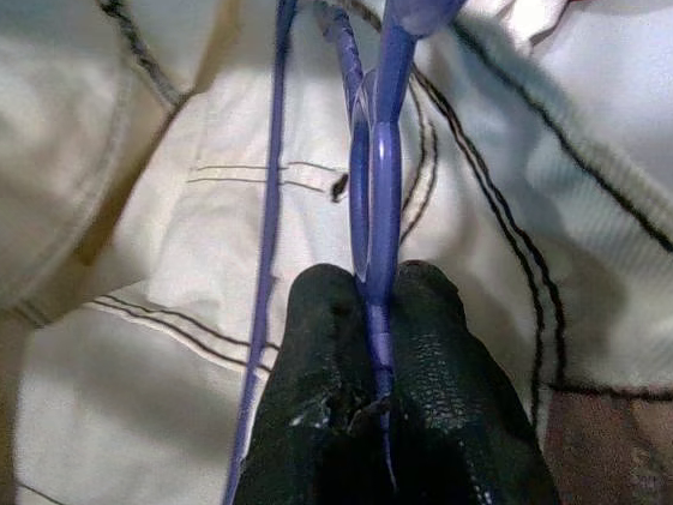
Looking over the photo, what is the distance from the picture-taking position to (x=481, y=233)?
10.5 cm

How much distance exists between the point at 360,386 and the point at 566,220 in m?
0.06

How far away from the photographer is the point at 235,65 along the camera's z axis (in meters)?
0.21

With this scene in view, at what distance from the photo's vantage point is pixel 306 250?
0.456 ft

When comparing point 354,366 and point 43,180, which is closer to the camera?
point 354,366

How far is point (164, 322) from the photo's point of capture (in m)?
0.16

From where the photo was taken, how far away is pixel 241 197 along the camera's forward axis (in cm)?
17.1

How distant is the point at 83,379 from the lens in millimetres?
162

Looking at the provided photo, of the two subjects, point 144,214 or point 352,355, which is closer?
point 352,355

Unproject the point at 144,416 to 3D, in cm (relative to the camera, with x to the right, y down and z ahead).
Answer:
(-5.8, 4.9, 14.6)

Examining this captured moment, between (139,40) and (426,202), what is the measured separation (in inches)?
6.74

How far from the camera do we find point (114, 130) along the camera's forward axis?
0.23 metres

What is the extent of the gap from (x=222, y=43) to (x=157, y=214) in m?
0.08

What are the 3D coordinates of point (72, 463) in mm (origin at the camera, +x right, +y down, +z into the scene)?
(-80, 64, 147)

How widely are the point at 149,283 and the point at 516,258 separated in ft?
0.46

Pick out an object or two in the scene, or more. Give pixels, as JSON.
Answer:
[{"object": "purple hanger", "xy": [371, 196]}]

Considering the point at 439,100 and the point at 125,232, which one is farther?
the point at 125,232

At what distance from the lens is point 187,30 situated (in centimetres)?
21.5
